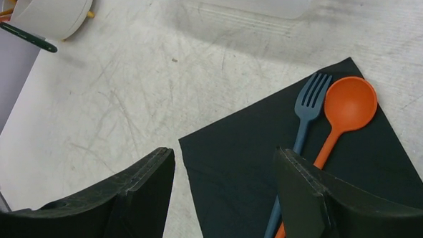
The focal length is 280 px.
[INFO] the orange spoon at x=351, y=105 depth (from camera) (centimetres): 23.1
[INFO] the dark paper napkin at x=225, y=223 left/right from fingers (centimetres): 0.5 to the right
[INFO] the blue fork at x=311, y=97 left-right relation to gripper: right
[INFO] side offset from the jaws to the orange spoon at x=351, y=105 (centimetres): 10.8 to the right
[INFO] the blue fork at x=311, y=97 offset from the fingertips along pointing direction (centimetres): 9.1
[INFO] tool tip to the dark paper napkin at x=225, y=223 along axis (centimetres): 1.3
